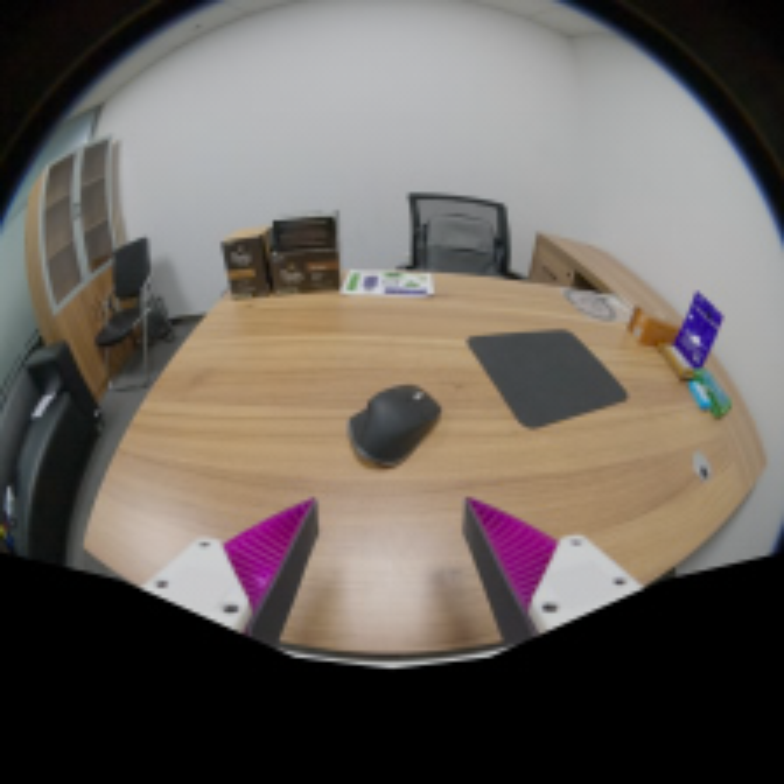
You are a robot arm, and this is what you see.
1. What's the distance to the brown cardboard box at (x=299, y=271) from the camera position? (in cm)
58.5
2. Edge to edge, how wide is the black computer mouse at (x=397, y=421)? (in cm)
6.9
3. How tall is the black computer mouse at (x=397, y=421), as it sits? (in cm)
4.5
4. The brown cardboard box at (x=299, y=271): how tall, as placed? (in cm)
8.7
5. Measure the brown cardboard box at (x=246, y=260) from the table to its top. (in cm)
14.7
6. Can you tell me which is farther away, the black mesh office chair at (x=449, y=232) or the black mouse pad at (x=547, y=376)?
black mesh office chair
